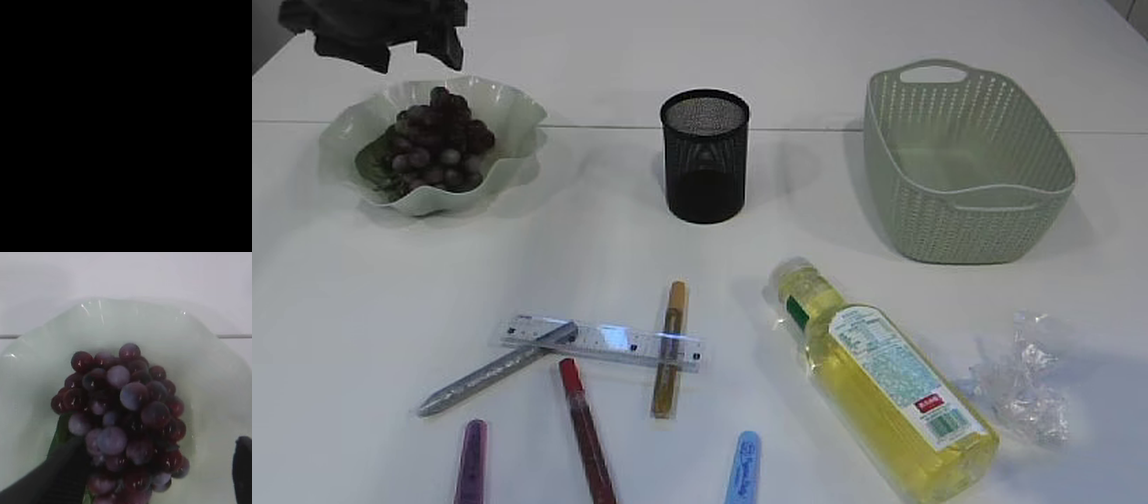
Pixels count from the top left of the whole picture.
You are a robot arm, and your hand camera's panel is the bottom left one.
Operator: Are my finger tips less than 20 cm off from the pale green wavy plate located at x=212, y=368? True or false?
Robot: True
